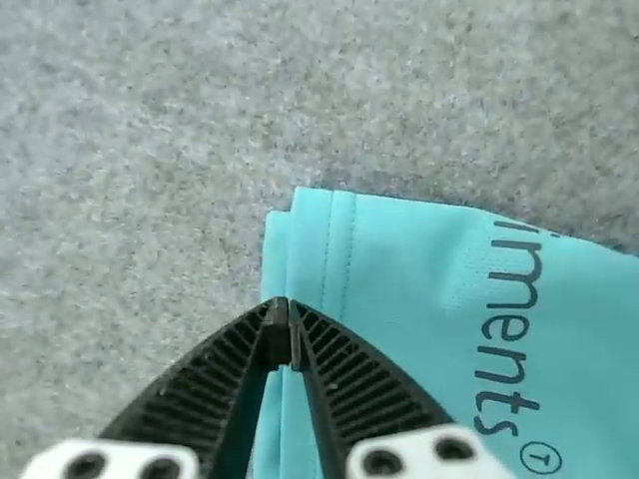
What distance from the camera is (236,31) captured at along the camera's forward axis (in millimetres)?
140

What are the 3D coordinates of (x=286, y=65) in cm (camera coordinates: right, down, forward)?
(-0.7, -5.2, 14.0)

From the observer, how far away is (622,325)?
116 millimetres

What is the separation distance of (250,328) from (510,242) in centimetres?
7.1

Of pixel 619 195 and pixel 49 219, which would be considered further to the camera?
pixel 49 219

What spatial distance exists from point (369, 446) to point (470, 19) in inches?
4.68

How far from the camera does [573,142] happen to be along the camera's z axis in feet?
0.43

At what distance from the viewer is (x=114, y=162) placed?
0.487 ft

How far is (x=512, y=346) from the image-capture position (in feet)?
0.40

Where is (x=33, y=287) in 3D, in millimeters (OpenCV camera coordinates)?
(-94, 18, 156)

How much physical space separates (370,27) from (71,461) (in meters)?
0.13

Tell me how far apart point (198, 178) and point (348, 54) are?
2.38 inches

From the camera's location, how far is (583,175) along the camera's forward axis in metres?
0.13

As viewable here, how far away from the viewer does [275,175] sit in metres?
0.14

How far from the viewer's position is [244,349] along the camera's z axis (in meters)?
0.11

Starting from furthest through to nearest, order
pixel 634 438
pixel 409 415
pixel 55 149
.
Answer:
pixel 55 149, pixel 634 438, pixel 409 415

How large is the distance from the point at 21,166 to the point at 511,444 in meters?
0.17

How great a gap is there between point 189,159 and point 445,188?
8.1cm

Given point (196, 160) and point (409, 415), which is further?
point (196, 160)

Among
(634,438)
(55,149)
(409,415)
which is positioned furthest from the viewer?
(55,149)

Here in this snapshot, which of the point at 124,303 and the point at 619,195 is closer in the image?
the point at 619,195

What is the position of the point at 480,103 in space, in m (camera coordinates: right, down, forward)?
(0.051, -0.038, 0.134)

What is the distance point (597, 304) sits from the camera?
0.382ft
